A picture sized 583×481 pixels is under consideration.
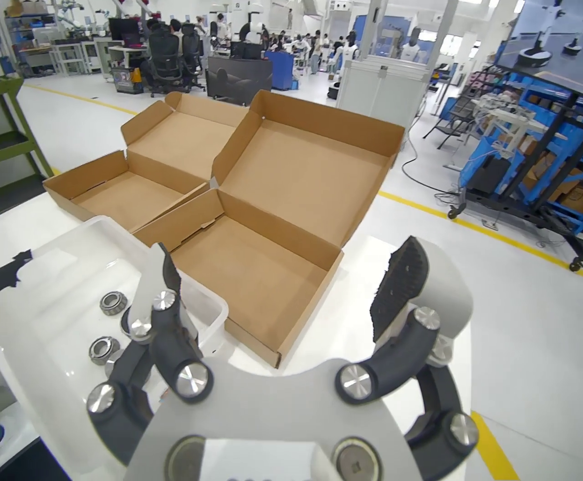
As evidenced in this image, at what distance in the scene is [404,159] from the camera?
2538mm

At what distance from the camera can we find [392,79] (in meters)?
2.377

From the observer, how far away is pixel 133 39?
3234 mm

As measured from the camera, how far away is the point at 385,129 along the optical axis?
1.237 feet

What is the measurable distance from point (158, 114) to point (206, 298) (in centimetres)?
64.0

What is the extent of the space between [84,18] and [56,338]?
6664mm

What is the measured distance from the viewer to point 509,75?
2249 millimetres

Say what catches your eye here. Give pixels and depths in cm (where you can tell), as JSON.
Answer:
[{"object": "big dark screen", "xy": [547, 31]}, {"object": "blue rack", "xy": [479, 156], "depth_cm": 171.6}]

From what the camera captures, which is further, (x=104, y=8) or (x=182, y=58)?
(x=104, y=8)

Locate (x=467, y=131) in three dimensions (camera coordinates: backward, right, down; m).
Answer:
(-3.071, 2.728, -1.495)

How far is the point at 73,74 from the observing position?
13.132 feet

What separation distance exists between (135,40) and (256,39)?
1974 millimetres

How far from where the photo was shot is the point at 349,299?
0.395 meters

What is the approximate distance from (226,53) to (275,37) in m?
1.158

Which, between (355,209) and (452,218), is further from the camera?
(452,218)

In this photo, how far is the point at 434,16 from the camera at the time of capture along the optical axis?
2.016 m

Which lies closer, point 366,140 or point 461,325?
point 461,325

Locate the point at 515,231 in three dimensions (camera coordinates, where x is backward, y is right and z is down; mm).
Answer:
(-1679, 1922, -4)
